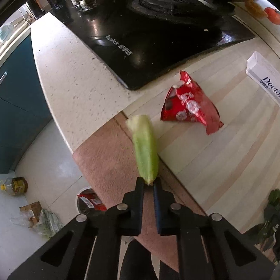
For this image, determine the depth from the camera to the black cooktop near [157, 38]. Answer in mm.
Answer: 178 mm
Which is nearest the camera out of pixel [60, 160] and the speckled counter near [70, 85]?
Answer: the speckled counter near [70, 85]
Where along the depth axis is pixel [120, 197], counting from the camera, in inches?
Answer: 5.6 in
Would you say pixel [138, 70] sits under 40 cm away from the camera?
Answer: yes
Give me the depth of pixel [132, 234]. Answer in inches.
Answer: 2.5 in
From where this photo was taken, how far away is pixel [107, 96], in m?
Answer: 0.167 m
